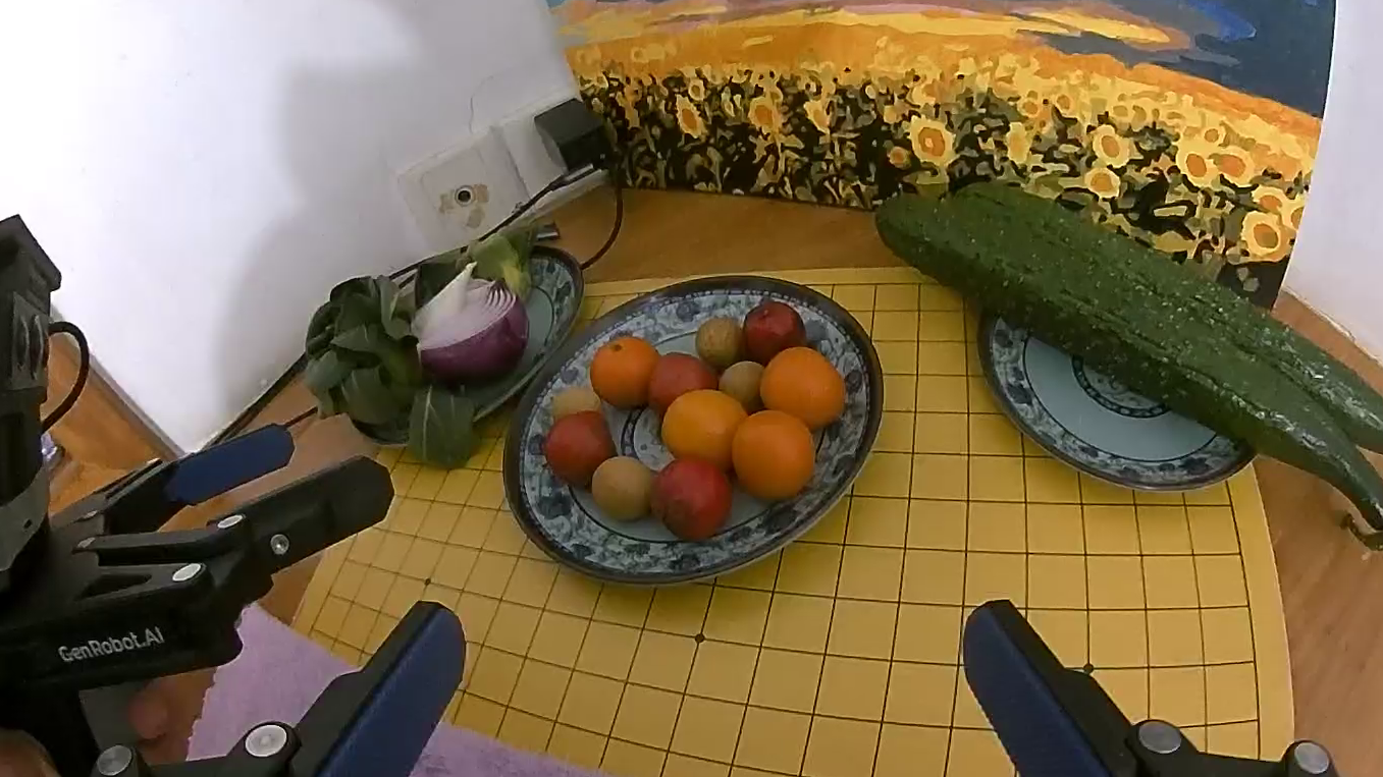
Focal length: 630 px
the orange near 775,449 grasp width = 0.031 meters
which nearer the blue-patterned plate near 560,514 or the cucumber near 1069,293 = the cucumber
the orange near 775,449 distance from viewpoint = 0.234 meters
